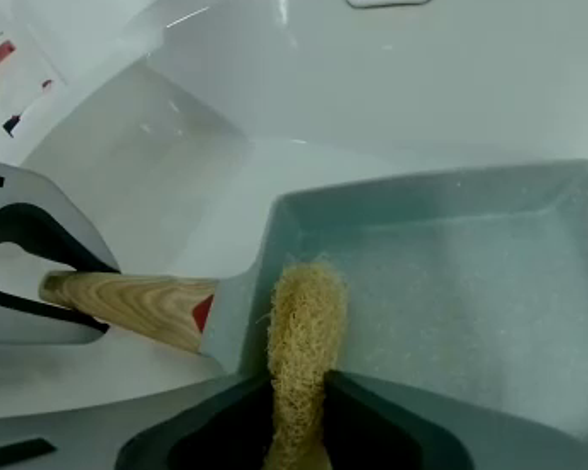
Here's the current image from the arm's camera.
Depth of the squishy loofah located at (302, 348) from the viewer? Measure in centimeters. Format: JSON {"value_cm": 10}
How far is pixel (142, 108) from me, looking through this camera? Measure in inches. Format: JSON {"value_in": 10}
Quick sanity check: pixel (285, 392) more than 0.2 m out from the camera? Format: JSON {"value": false}
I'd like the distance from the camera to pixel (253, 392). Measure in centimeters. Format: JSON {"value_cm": 8}
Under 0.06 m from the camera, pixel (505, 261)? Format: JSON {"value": false}
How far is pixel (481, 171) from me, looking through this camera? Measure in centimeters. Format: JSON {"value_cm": 12}
